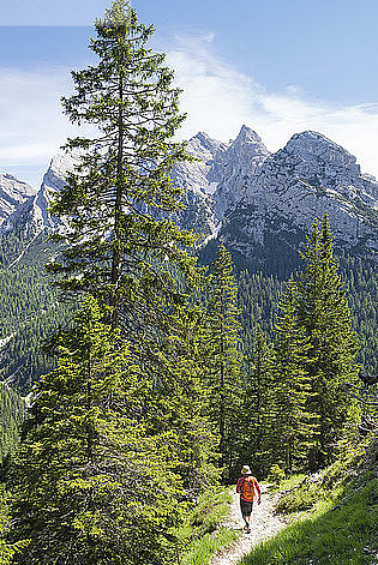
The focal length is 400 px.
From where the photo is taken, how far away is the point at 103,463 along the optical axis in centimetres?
881

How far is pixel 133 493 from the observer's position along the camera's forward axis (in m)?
8.86

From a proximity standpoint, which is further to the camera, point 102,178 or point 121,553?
point 102,178

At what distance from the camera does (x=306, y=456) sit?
25.7m

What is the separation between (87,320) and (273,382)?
60.6 feet

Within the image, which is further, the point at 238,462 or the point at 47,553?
the point at 238,462

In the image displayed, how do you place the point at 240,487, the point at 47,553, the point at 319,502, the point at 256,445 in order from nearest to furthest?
the point at 47,553
the point at 319,502
the point at 240,487
the point at 256,445

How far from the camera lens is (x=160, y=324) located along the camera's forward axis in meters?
11.7

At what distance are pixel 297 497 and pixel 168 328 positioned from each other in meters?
7.22

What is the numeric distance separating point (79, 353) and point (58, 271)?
2958mm

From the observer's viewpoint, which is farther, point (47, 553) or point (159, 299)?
point (159, 299)

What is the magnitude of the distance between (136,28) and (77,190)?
496 centimetres

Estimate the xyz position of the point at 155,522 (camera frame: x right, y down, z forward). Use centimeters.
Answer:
(-77, 551, 886)

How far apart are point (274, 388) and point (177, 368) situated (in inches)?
584

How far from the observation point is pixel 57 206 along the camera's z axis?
11.1 meters

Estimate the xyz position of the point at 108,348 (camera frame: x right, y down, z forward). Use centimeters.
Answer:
(-187, 154, 912)

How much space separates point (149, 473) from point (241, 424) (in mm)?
25251

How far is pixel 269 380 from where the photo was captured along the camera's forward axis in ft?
88.6

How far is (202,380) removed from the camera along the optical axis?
28.1m

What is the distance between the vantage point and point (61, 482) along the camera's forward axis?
8179 millimetres

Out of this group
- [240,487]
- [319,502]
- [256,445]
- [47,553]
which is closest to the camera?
[47,553]

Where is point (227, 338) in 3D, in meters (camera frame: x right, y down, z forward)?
(2.89, 4.27, 29.65)

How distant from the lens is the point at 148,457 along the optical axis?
923cm
